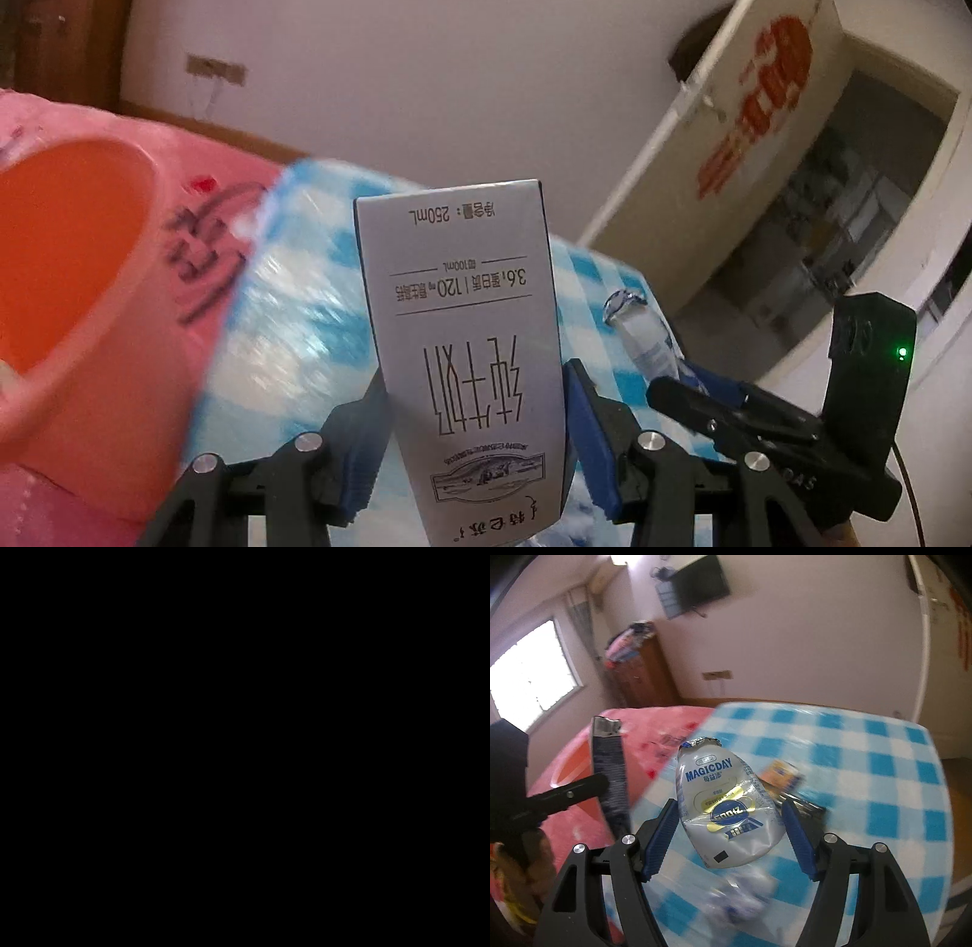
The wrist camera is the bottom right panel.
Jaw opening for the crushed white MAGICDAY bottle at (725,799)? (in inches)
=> 2.2
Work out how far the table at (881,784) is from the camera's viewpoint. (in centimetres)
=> 23.1
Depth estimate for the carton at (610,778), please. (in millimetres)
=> 145
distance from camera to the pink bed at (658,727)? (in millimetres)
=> 795
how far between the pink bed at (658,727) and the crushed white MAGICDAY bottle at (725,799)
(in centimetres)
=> 77.9
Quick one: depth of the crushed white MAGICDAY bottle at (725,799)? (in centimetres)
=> 10.8
